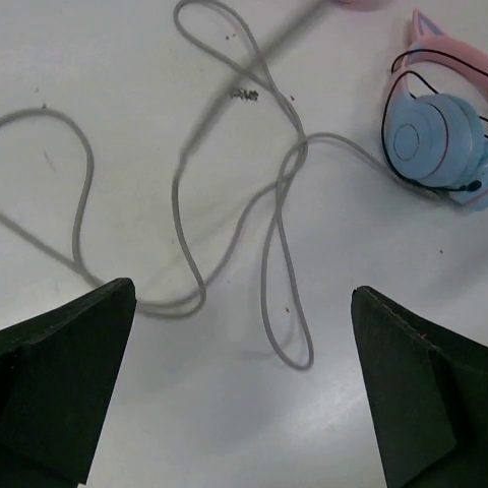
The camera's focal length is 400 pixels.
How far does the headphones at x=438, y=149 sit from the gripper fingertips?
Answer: About 27.2 centimeters.
